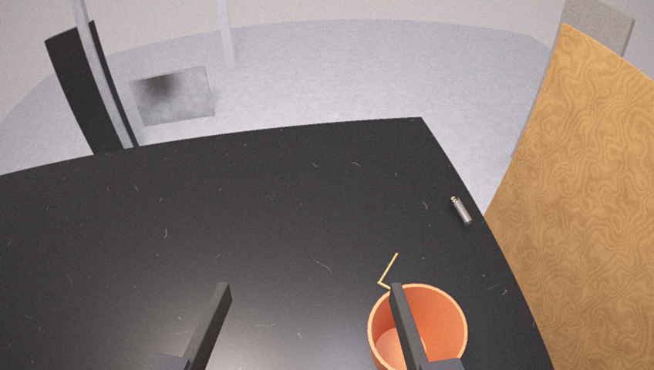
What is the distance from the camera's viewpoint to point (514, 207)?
0.799 metres

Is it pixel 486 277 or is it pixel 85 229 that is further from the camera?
pixel 85 229

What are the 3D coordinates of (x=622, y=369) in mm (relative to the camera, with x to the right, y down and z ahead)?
(632, 395, 357)

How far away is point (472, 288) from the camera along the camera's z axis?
353mm

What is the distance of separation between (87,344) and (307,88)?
2.504m

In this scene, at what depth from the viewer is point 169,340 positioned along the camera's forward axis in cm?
30.3

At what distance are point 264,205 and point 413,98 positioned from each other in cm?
228.7

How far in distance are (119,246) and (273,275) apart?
252 millimetres

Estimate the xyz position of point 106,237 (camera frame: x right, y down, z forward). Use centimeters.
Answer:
(-35.2, 8.3, 40.4)

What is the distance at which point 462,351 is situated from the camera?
224 millimetres

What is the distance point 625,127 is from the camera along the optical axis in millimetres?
393

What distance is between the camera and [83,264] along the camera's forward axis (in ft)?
1.196

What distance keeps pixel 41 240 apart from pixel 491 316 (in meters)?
0.728

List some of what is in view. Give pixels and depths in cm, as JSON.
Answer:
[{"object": "cup", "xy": [430, 321], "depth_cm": 29.0}, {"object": "hex key", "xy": [385, 272], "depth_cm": 37.3}, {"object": "battery", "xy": [461, 210], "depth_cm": 42.9}]

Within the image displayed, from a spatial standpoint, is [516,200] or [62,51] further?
[62,51]

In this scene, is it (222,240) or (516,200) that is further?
(516,200)

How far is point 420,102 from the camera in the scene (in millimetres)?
2402

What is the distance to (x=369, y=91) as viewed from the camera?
252.1cm
